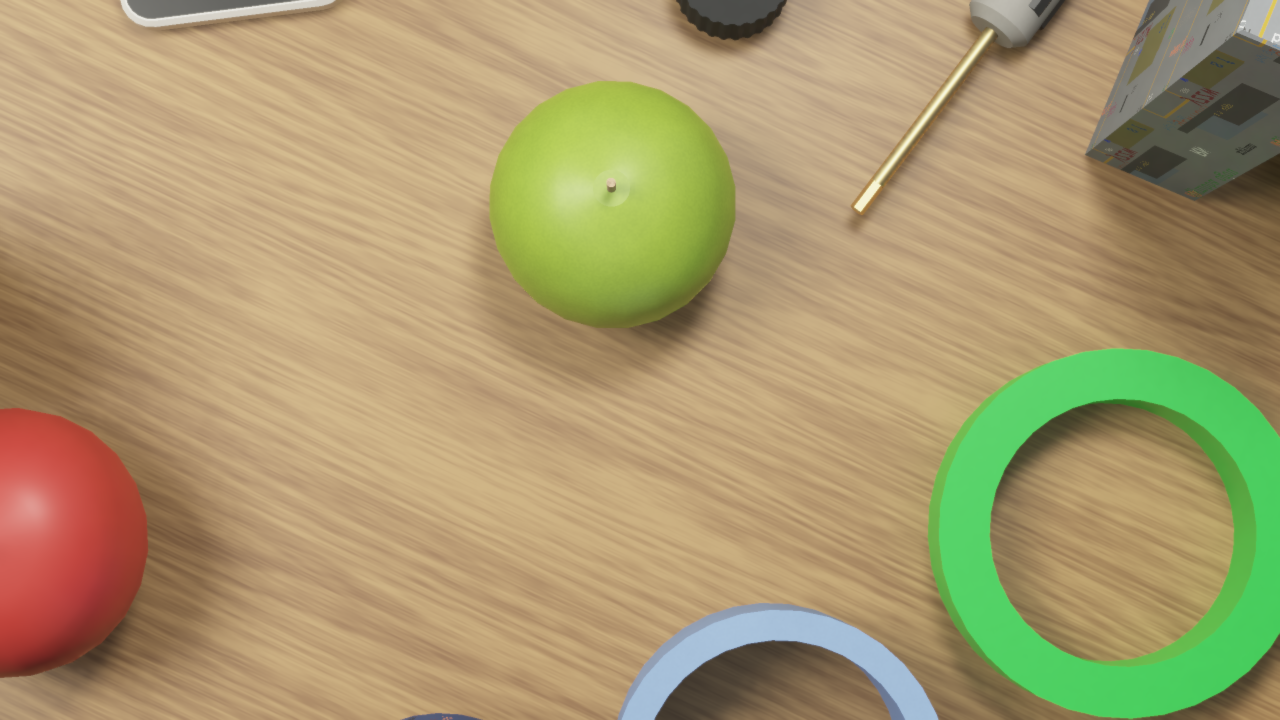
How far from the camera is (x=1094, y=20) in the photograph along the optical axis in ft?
2.170

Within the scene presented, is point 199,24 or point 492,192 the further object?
point 199,24

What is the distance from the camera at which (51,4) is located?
0.661m

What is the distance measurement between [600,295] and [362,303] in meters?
0.089

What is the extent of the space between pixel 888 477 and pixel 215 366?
0.202 meters

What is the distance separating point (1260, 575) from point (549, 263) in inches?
8.68

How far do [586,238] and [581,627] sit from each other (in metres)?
0.124

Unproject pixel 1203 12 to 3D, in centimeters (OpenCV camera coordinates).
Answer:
(14.0, -8.7, 54.9)

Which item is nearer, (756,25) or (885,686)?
(885,686)

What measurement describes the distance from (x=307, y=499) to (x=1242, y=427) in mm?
272

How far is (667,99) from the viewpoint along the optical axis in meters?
0.612

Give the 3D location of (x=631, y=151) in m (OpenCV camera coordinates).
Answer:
(-0.002, -0.056, 0.595)

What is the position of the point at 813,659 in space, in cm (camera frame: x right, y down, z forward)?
(5.1, 8.8, 64.8)

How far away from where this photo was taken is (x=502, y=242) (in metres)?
0.611

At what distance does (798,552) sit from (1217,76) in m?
0.197

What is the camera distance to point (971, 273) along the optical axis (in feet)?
2.152

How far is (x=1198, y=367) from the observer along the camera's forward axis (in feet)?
2.067

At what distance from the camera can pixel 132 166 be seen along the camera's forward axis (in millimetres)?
658

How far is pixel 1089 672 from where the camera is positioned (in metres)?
0.624

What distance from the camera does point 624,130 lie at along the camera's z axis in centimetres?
59.7
